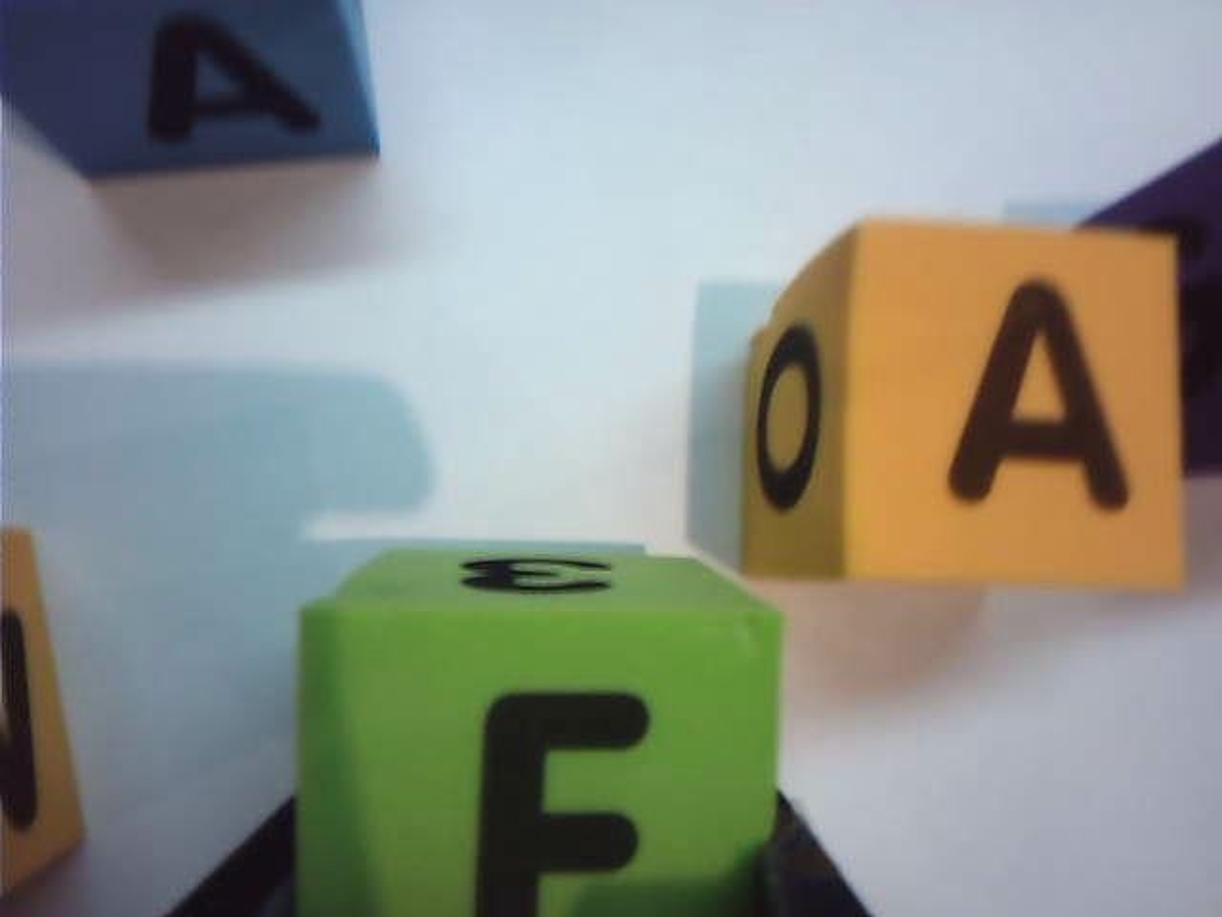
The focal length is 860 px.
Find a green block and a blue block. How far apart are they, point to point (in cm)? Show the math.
Green block: at (541, 734), depth ≈ 8.8 cm
Blue block: at (134, 85), depth ≈ 12.6 cm
Offset across the image ≈ 10.4 cm
Depth offset = 12.6 - 8.8 = 3.8 cm
Total distance = √(offset across the image² + depth offset²) = √(10.4² + 3.8²) = 11.1 cm
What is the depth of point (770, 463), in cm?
14.6
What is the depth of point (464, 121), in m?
0.163
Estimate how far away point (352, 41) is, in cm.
12.8
